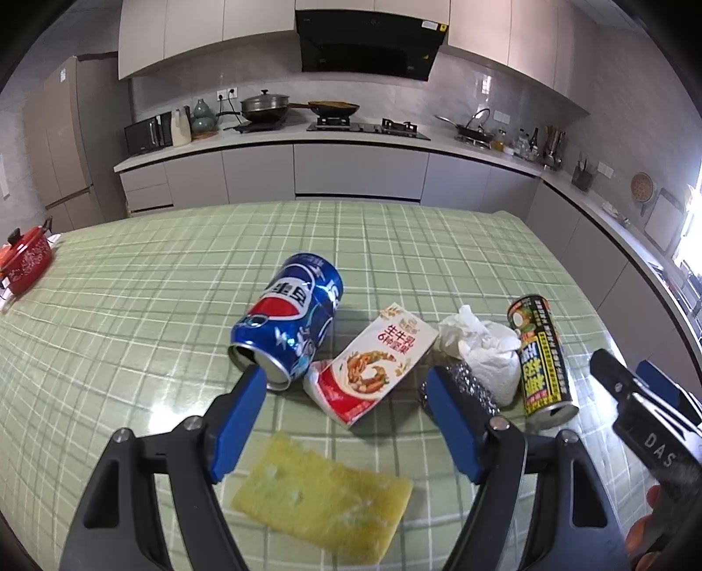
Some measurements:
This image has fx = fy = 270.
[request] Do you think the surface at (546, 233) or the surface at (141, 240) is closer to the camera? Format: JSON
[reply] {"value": "surface at (141, 240)"}
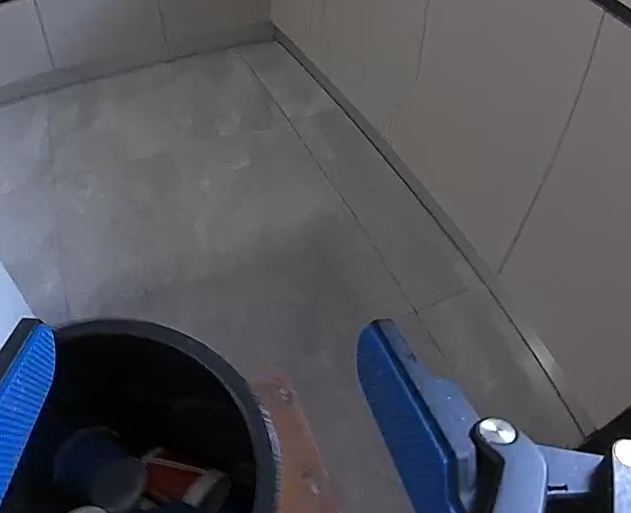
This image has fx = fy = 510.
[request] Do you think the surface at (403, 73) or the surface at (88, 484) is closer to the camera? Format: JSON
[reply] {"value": "surface at (88, 484)"}
